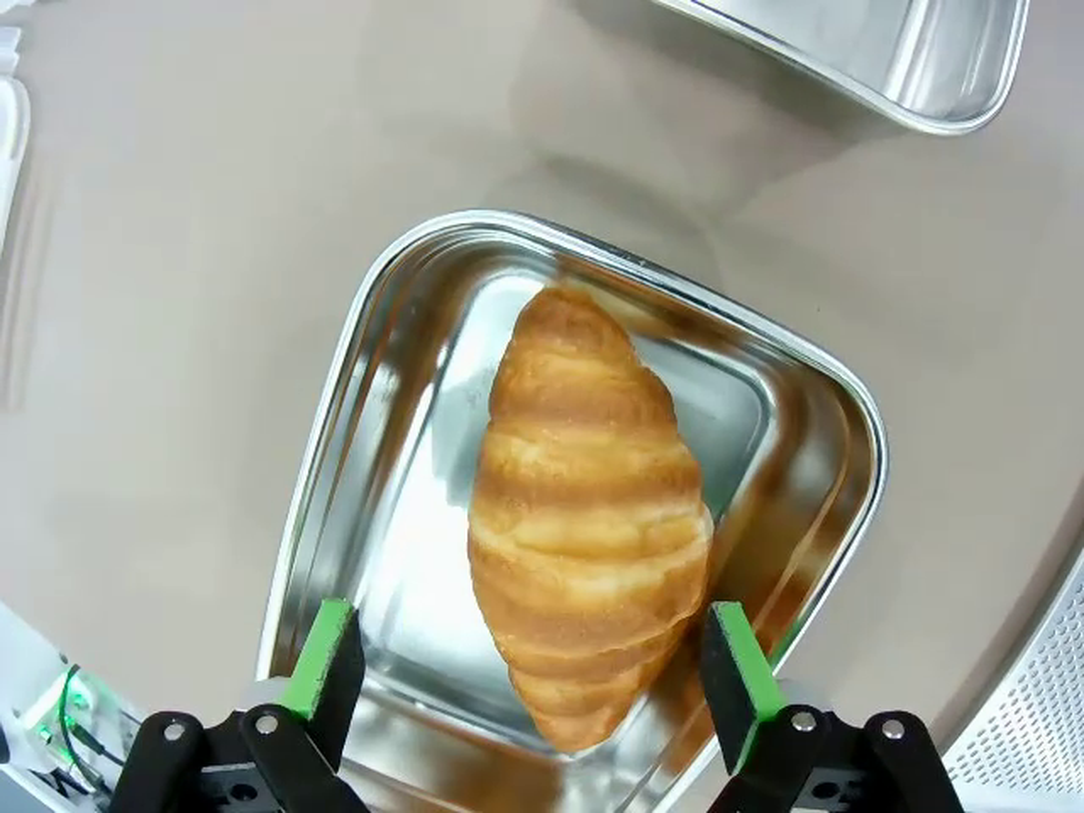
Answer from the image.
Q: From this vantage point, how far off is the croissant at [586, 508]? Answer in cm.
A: The croissant at [586, 508] sits about 14.9 cm away.
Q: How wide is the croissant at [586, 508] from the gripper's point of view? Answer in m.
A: Maybe 0.064 m.
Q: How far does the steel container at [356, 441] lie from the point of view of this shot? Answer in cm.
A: Its depth is about 15.6 cm.
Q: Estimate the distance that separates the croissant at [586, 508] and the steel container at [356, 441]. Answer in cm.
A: roughly 6.2 cm
